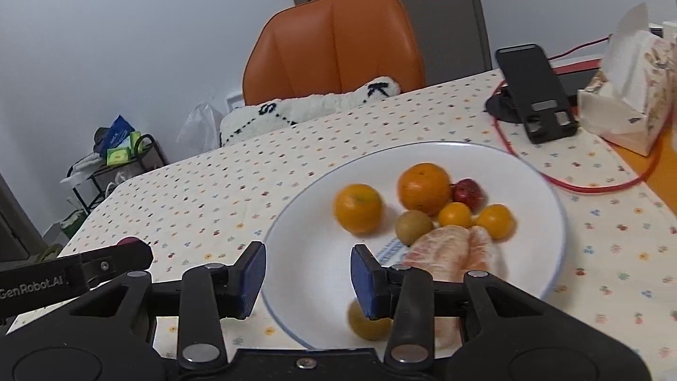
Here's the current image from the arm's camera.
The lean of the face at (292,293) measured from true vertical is 41 degrees.
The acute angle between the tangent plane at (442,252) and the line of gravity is 80 degrees.
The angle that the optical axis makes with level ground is 32 degrees.
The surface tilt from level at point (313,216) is 47 degrees.
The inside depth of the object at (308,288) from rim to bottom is 3.3cm.
